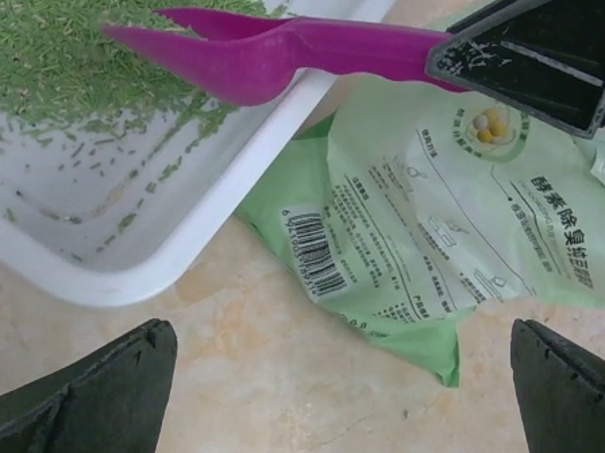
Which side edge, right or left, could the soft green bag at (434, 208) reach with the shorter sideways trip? Right.
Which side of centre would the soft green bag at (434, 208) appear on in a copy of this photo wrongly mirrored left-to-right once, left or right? Left.
